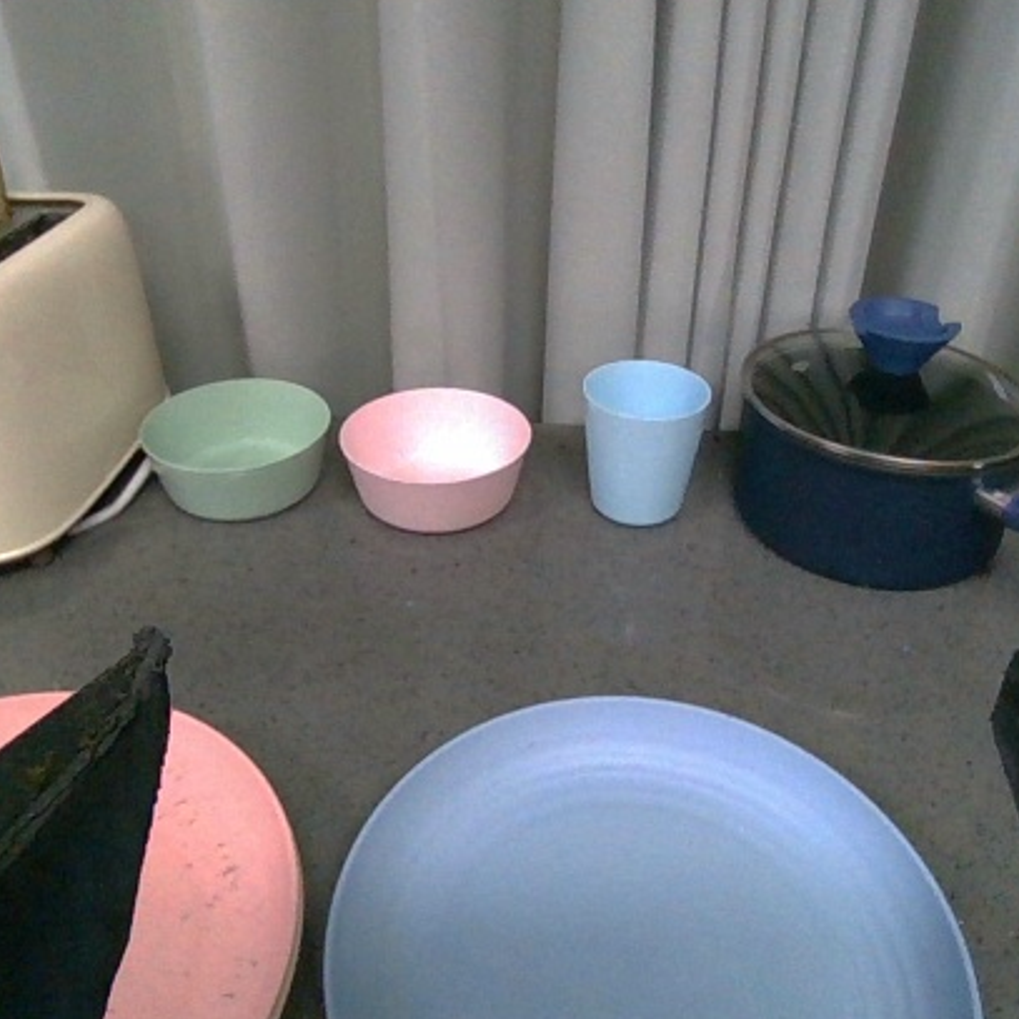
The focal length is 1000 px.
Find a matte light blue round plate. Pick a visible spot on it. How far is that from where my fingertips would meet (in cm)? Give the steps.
Where the fingertips would meet: pixel (572, 679), depth ≈ 10.0 cm
Matte light blue round plate: pixel (612, 870), depth ≈ 38.5 cm
Ahead = object depth - fingertip depth = 38.5 - 10.0 = 28.5 cm
Right of the fingertips ≈ 3.8 cm
Down from the fingertips ≈ 13.8 cm
Distance = √(ahead² + right² + down²) = √(28.5² + 3.8² + 13.8²) = 31.9 cm
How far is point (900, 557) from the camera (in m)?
0.53
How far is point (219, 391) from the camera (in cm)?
65.0
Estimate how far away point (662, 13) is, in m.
0.56
